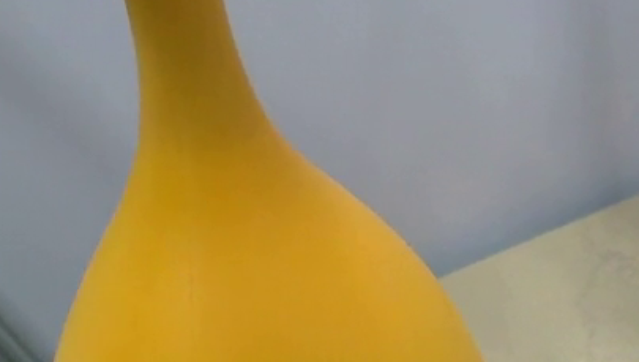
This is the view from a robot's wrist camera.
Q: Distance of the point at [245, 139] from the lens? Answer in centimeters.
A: 7.3 cm.
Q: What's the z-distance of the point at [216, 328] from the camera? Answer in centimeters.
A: The point at [216, 328] sits about 6.9 cm away.
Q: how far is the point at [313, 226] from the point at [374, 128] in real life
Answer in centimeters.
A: Roughly 62.6 cm.
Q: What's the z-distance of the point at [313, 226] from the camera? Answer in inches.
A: I'd estimate 3.0 in.
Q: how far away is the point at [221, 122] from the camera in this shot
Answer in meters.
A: Maybe 0.071 m.
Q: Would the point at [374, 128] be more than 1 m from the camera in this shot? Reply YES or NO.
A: NO.
